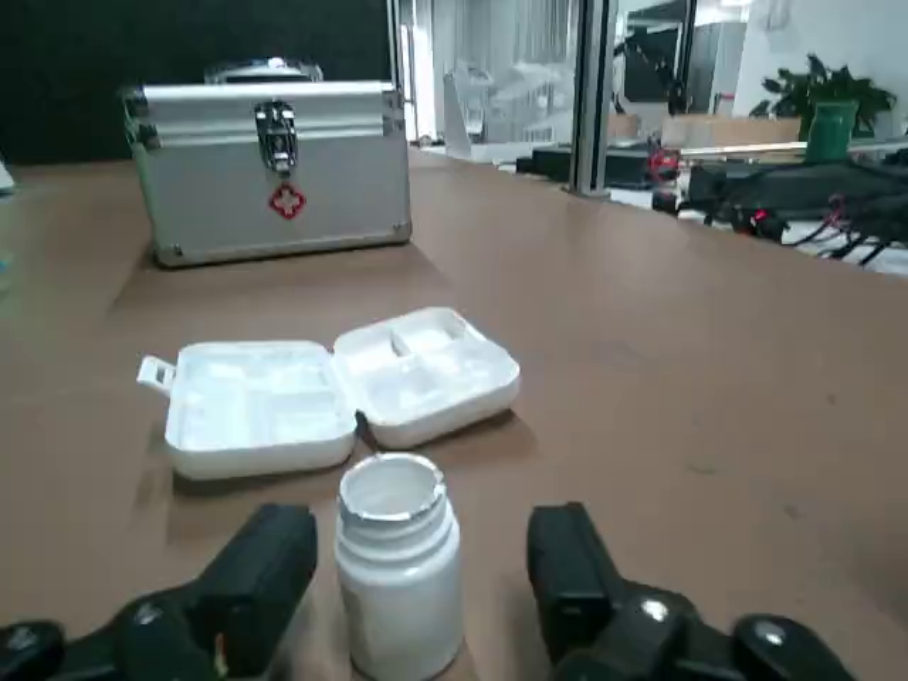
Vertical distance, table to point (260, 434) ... 1.6cm
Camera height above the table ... 14.3cm
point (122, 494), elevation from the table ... 0.0cm
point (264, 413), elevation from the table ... 1.5cm
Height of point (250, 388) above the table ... 1.6cm
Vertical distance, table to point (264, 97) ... 14.7cm
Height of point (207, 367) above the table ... 2.1cm
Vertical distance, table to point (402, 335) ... 1.7cm
